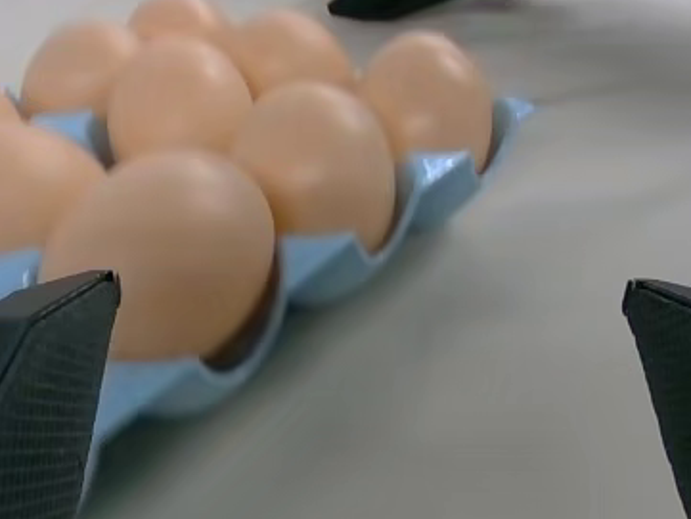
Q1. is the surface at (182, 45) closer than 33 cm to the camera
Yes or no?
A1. yes

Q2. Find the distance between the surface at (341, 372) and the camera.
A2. around 0.189 m

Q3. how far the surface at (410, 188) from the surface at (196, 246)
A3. around 0.066 m

